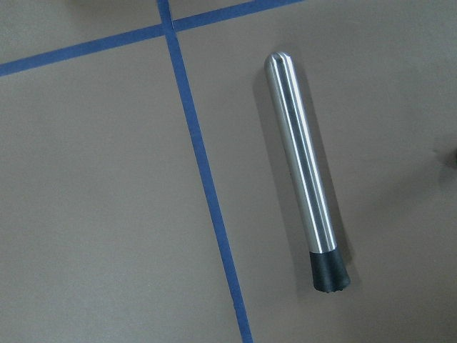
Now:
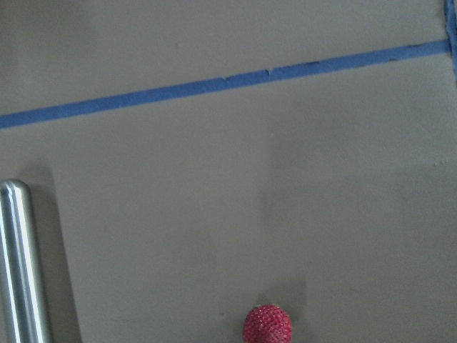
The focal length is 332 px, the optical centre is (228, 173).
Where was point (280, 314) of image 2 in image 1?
out of view
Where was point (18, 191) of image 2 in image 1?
[289, 59]
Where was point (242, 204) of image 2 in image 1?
[450, 65]
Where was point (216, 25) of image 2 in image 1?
out of view
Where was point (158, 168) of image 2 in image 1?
[385, 39]
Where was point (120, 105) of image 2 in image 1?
out of view
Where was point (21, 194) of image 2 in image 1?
[291, 61]
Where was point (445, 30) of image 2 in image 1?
out of view
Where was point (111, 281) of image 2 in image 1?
[351, 131]
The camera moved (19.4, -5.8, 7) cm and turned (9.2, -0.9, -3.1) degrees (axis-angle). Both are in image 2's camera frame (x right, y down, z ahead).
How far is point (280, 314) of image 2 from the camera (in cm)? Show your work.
Match in image 1: out of view, so can't triangulate
Estimated depth ≈ 20.9 cm
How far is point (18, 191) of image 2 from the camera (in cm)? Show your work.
Match in image 1: (289, 59)
Lens distortion: small
With the camera's turn undone = (289, 59) rotated by (-9.2, 0.9, 3.1) degrees = (296, 119)
Disparity in x = 296 - 18 = 278 px
Pixels from centre = 296 - 228 = 68 px
Depth = (focal length · move right - pixels from centre · move ahead) / disparity = (332 · 19.4 - 68 · 7) / 278 = (6440.8 - 476) / 278 = 5964.8 / 278 = 21.5 cm
